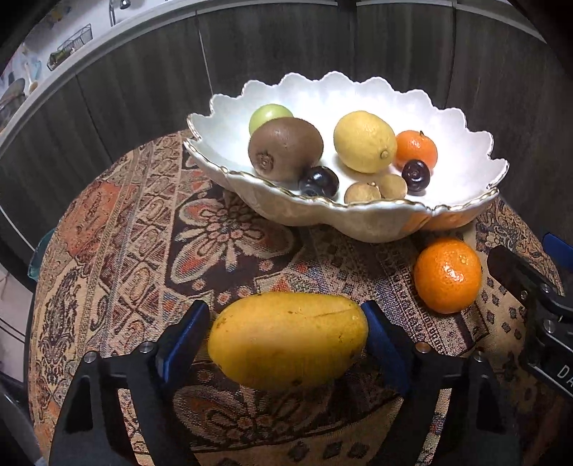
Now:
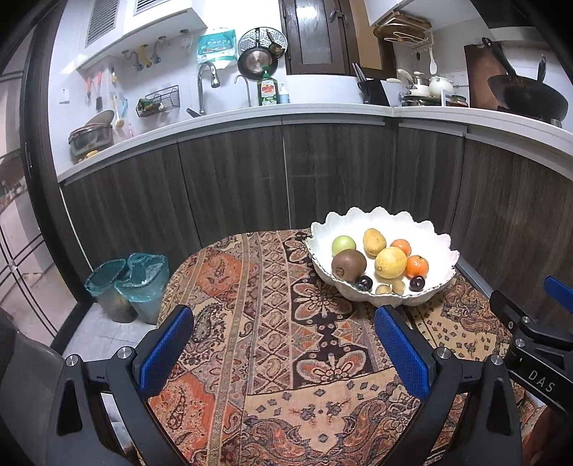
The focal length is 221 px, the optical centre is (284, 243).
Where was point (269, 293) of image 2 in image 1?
[140, 232]
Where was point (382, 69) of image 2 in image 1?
out of view
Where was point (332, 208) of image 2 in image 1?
hidden
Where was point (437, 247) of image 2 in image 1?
[443, 128]
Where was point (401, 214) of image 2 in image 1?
[374, 81]
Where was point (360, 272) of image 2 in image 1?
[309, 160]
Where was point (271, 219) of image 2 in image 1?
hidden
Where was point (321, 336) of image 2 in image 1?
hidden
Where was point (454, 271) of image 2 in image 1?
[505, 164]
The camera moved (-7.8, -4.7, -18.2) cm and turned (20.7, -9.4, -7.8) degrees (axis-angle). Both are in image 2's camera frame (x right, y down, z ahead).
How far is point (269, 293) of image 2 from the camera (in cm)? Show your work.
Same point in image 1: (140, 232)
Lens distortion: too large to triangulate
Depth ≈ 36.5 cm
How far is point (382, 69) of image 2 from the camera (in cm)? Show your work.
Same point in image 1: out of view, so can't triangulate
Depth ≈ 103.4 cm
